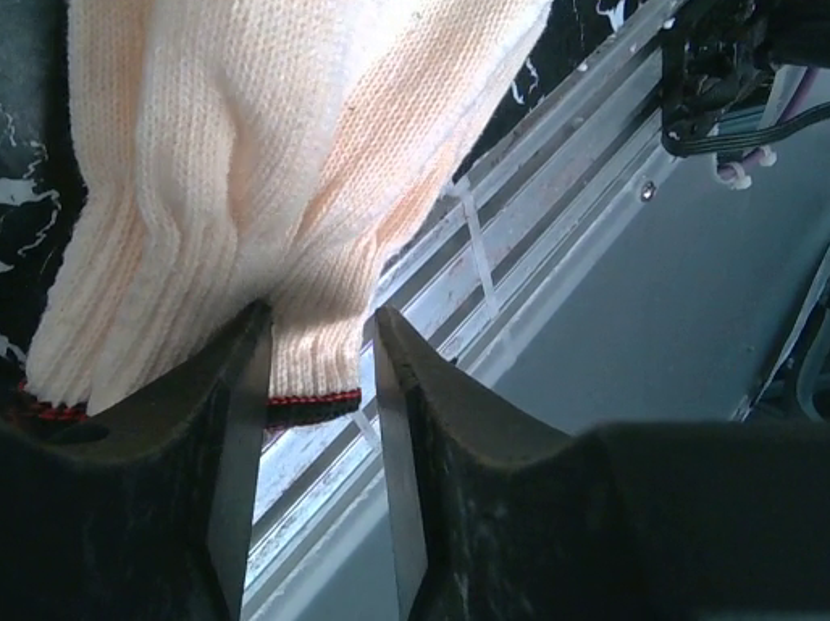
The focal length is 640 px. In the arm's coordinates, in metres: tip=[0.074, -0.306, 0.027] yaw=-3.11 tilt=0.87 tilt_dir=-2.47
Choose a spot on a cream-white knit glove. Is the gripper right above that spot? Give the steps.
Cream-white knit glove: at (344, 8)
Where the gripper would land: (320, 318)
Error right in the picture ≈ -0.013 m, after correcting for the viewing angle (in raw pixels, the point is right of the landing spot)
Error up in the picture ≈ 0.069 m
Picture right, in the arm's axes = (cos(yaw), sin(yaw)) = (cos(-3.11), sin(-3.11)) = (-1.000, -0.032)
Picture up, in the arm's axes = (-sin(yaw), cos(yaw)) = (0.032, -1.000)
Move = error right × picture right + error up × picture up = -0.013 × (-1.000, -0.032) + 0.069 × (0.032, -1.000) = (0.015, -0.069) m
Target = tip + move = (0.074, -0.306) + (0.015, -0.069) = (0.089, -0.375) m
Distance to move = √(0.015² + (-0.069)²) = 0.071 m
Lined up (within 0.02 m)? 0.071 ≥ 0.02, so no
